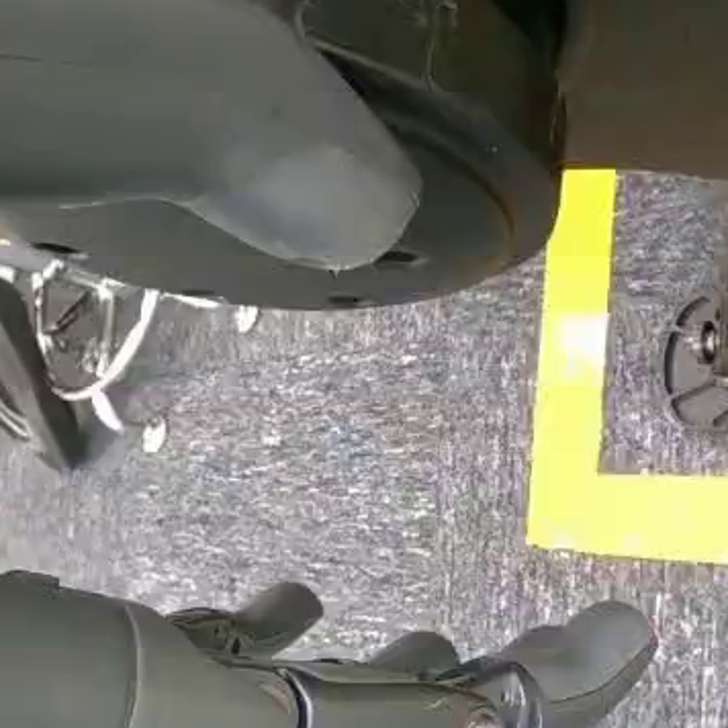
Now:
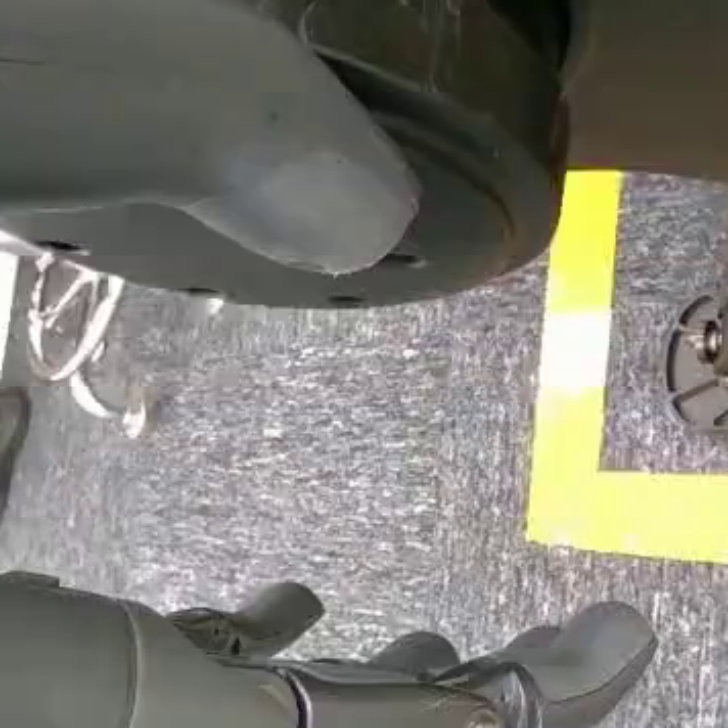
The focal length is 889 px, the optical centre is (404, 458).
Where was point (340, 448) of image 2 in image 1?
[339, 455]
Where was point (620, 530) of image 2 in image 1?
[621, 533]
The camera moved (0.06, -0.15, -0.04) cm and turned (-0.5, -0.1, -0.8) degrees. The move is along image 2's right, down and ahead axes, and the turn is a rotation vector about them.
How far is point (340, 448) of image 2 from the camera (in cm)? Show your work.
In image 1: (339, 455)
Lens distortion: small
Without the rotation = (339, 455) rotated by (0.5, 0.1, 0.8) degrees = (341, 446)
Parallax in y = 446 − 448 = -2 px, too small to triangulate
Depth ≈ 69.0 cm
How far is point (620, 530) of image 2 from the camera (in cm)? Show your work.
In image 1: (621, 533)
Lens distortion: small
Without the rotation = (621, 533) rotated by (0.5, 0.1, 0.8) degrees = (621, 528)
Parallax in y = 528 − 530 = -2 px, too small to triangulate
Depth ≈ 53.6 cm
